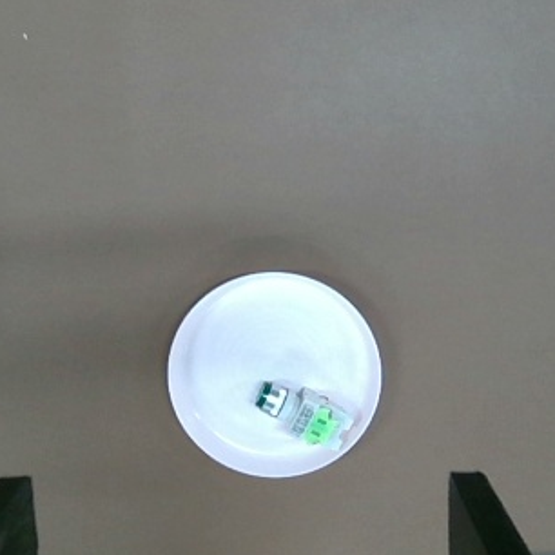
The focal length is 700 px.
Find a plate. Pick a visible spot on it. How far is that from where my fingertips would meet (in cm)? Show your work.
Where the fingertips would meet: at (242, 486), depth ≈ 16.4 cm
Plate: at (278, 327), depth ≈ 60.4 cm
Forward = object depth − fingertip depth = 60.4 − 16.4 = 44.0 cm
Right of the fingertips ≈ 0.2 cm
Down from the fingertips ≈ 2.3 cm
Straight-line distance = √(forward² + right² + down²) = √(44.0² + 0.2² + 2.3²) = 44.1 cm
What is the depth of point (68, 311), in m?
0.615
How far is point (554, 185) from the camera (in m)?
0.592
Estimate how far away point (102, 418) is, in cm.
62.8
